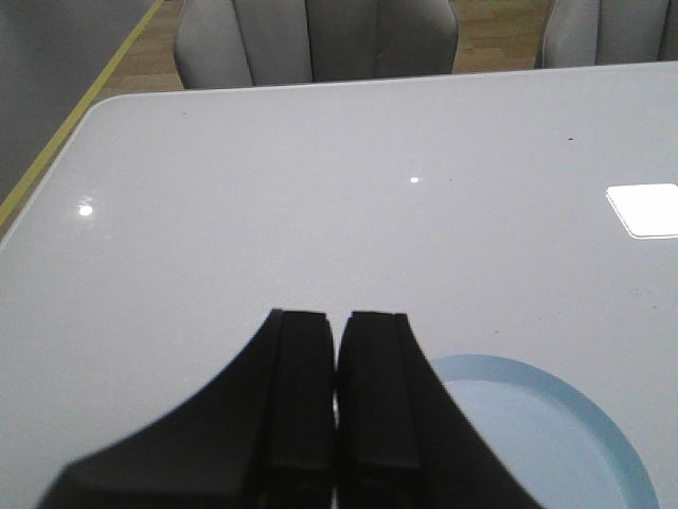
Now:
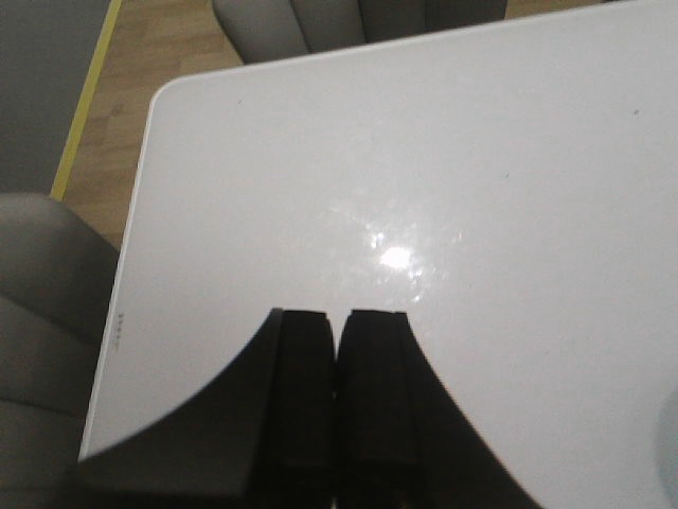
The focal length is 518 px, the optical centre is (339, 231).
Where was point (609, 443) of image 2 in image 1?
[569, 422]
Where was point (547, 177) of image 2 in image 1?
[485, 186]
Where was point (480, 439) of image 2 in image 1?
on the gripper
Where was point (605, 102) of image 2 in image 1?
[536, 137]
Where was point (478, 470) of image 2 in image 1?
on the gripper
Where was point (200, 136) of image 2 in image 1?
[134, 140]
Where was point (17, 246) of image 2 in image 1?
out of view
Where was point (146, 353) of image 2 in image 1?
[9, 326]
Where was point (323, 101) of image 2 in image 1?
[268, 122]
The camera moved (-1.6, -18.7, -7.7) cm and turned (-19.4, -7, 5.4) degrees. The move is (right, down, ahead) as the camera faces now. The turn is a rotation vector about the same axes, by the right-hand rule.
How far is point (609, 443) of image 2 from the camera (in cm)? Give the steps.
Match in image 1: (569, 422)
Lens distortion: small
Without the rotation = (569, 422) rotated by (19.4, 7, -5.4) degrees = (643, 219)
Disparity in y = 219 − 443 = -224 px
Pixels from centre = 219 − 231 = -12 px
Depth = (focal length × move down − pixels from centre × move ahead) ÷ disparity = (518 × (-18.7) − (-12) × (-7.7)) ÷ (-224) = (-9686.6 − 92.4) ÷ (-224) = -9779 ÷ (-224) = 43.7 cm
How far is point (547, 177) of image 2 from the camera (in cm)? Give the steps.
Match in image 1: (485, 186)
Lens distortion: small
Without the rotation = (485, 186) rotated by (19.4, 7, -5.4) degrees = (561, -30)
Disparity in y = -30 − 177 = -207 px
Pixels from centre = -30 − 231 = -261 px
Depth = (focal length × move down − pixels from centre × move ahead) ÷ disparity = (518 × (-18.7) − (-261) × (-7.7)) ÷ (-207) = (-9686.6 − 2009.7) ÷ (-207) = -11696.3 ÷ (-207) = 56.5 cm
